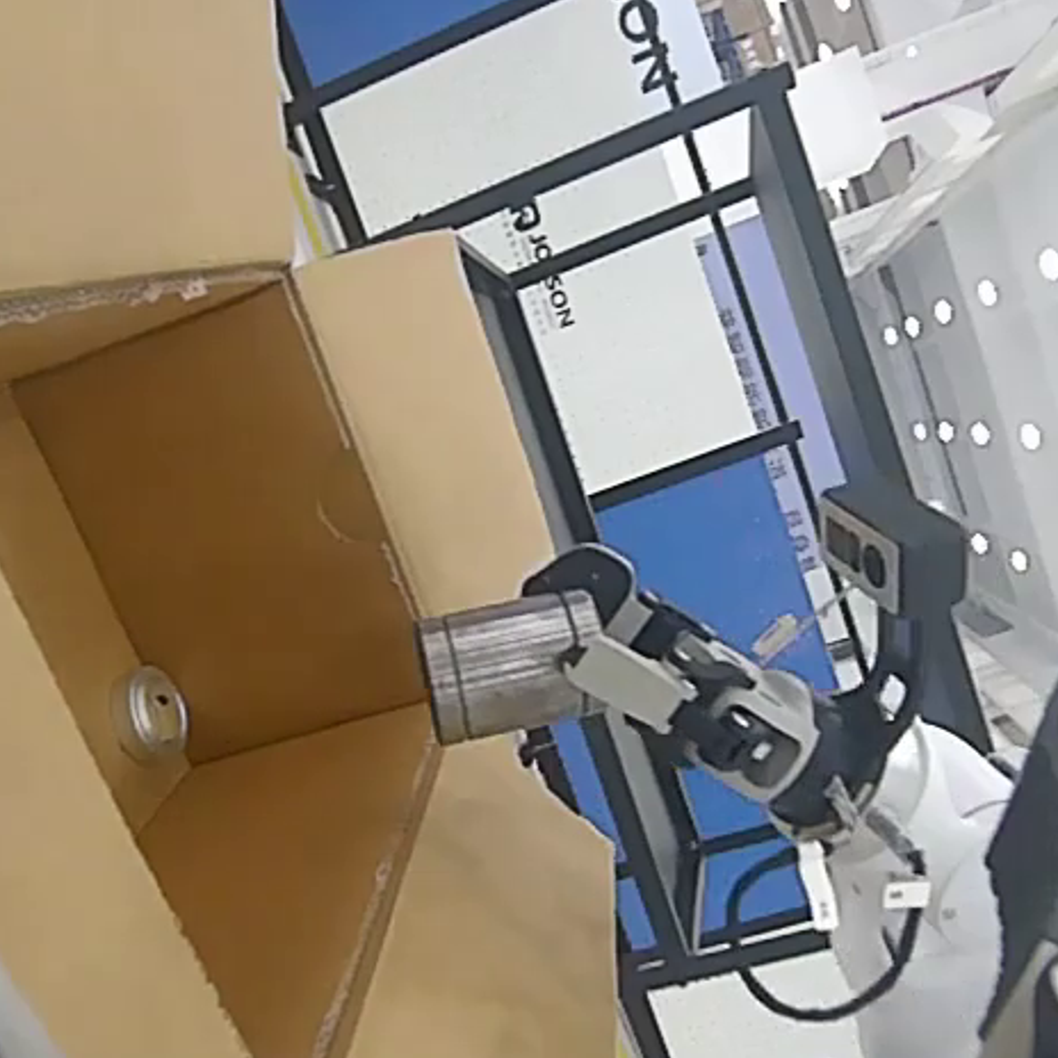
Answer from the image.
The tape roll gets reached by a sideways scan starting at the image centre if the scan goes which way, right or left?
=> Left.
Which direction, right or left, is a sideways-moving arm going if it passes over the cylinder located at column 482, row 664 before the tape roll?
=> Left.
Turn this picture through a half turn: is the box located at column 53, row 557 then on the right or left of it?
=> Right.
